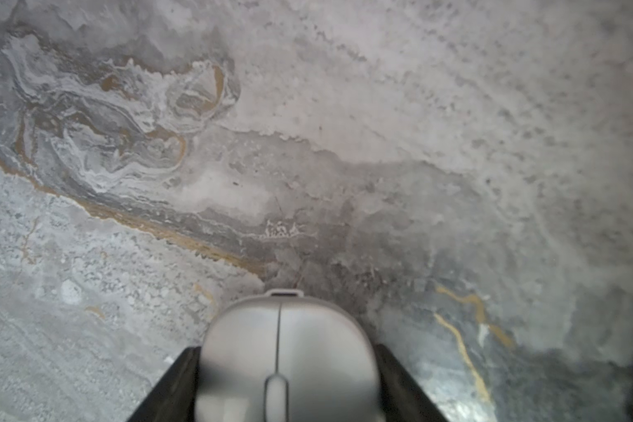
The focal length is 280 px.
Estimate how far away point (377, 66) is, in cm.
8.9
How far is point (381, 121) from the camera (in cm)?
9.0
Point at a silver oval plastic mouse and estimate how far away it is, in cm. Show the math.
Position in the image: (288, 363)
Edges: (198, 364), (376, 364)
Apparent size = 376 - 198 = 178 px
True size: about 5.0 cm
Distance from the camera = focal length * true size / apparent size = 280 * 5.0 / 178 = 7.9 cm
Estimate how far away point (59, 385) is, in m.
0.123
